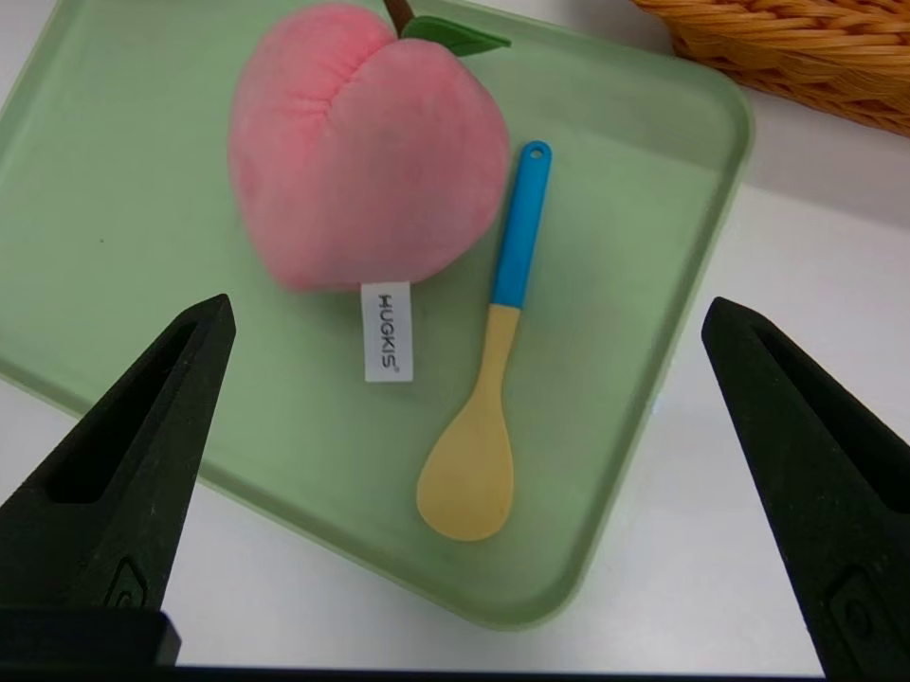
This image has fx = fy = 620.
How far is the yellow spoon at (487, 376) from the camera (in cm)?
27.9
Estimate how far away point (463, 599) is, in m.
0.268
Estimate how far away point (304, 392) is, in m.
0.298
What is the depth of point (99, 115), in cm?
34.9
